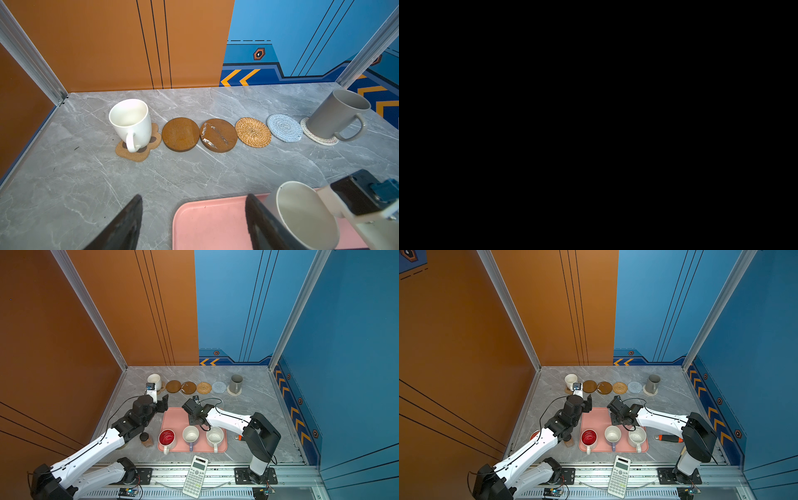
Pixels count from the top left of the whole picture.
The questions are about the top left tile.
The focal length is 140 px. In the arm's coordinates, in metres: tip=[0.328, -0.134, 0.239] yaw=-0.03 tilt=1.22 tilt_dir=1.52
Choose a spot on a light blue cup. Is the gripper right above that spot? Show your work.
Light blue cup: pixel (302, 214)
Where the gripper would land: (185, 242)
Gap right in the image ~ 0.202 m
Gap up in the image ~ 0.030 m
Image right, in the arm's axes = (cos(yaw), sin(yaw)) = (cos(-0.03), sin(-0.03)) = (1.000, -0.030)
Image up, in the arm's axes = (-sin(yaw), cos(yaw)) = (0.030, 1.000)
Move = gap right * image right + gap up * image up = 0.202 * (1.000, -0.030) + 0.030 * (0.030, 1.000) = (0.203, 0.024) m
Goal = tip + move = (0.328, -0.134) + (0.203, 0.024) = (0.531, -0.110) m
Distance to move = sqrt(0.203**2 + 0.024**2) = 0.204 m
Lined up (within 0.02 m)? 0.204 >= 0.02, so no
